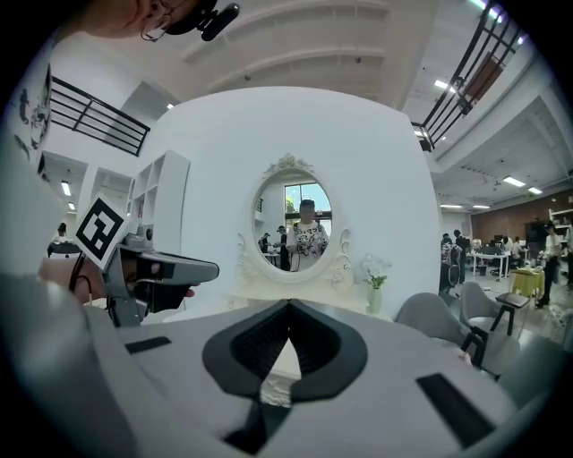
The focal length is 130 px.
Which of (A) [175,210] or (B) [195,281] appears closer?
(B) [195,281]

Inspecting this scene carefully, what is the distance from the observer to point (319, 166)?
2.327ft

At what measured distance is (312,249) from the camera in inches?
27.57

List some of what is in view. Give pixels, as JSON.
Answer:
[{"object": "mirror", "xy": [299, 218]}]

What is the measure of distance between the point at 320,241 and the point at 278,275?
28.7 cm

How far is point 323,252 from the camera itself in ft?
2.156

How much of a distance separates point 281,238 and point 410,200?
76.6cm

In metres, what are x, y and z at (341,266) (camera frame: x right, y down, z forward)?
(0.262, 0.177, 0.628)

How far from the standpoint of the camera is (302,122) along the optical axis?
0.760 m

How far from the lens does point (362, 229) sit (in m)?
0.639

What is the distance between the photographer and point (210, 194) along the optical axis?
898mm

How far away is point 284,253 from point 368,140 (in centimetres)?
84.6

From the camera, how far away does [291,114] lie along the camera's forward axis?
30.94 inches

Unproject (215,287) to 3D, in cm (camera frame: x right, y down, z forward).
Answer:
(-50.2, 39.7, 82.8)

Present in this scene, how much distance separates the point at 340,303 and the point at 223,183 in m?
0.993

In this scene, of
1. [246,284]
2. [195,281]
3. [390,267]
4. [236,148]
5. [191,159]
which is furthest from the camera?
[191,159]

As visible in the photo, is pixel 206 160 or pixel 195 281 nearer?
pixel 195 281

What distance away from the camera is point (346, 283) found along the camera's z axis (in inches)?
24.06
